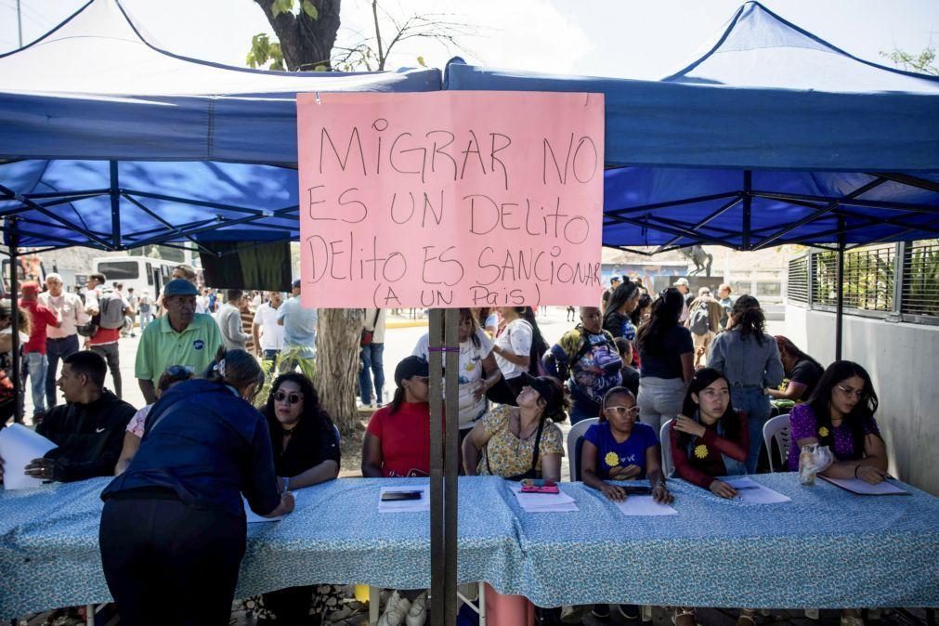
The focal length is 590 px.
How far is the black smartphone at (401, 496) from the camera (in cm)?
275.8
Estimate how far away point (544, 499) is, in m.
2.705
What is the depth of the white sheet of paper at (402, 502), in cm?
264.5
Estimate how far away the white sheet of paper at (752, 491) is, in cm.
285.7
